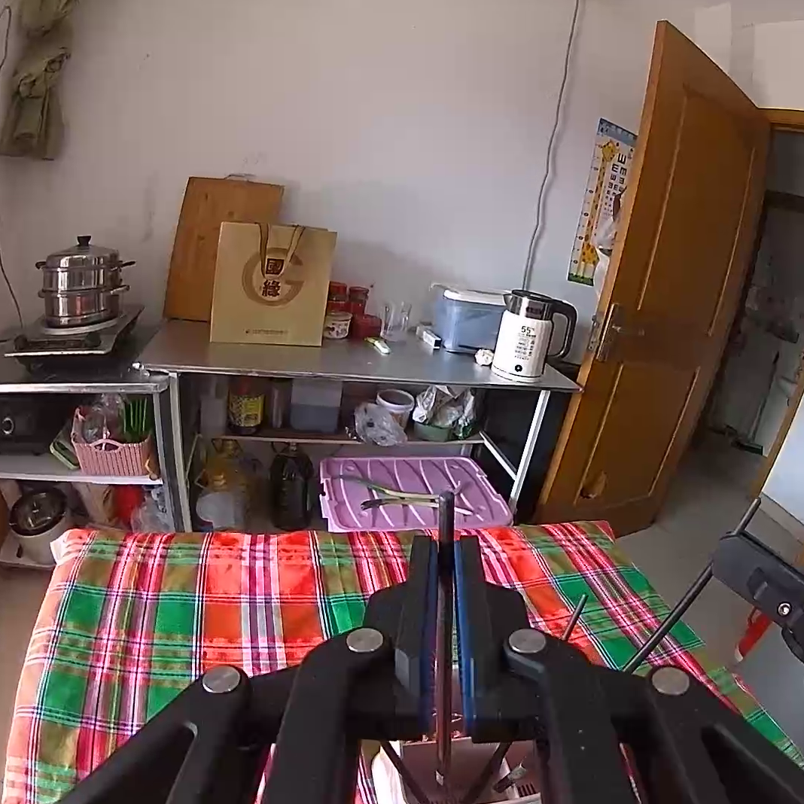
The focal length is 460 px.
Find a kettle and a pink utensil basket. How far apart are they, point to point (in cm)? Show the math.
Kettle: at (527, 324), depth ≈ 120.9 cm
Pink utensil basket: at (105, 458), depth ≈ 91.4 cm
Difference across the image ≈ 111.8 cm
Depth difference = 120.9 - 91.4 = 29.5 cm
Total distance = sqrt(difference across the image^2 + depth difference^2) = sqrt(111.8^2 + 29.5^2) = 115.6 cm
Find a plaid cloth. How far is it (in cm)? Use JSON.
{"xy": [138, 613], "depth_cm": 37.6}
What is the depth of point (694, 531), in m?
2.119
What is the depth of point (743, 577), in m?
0.141
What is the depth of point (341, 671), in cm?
7.1
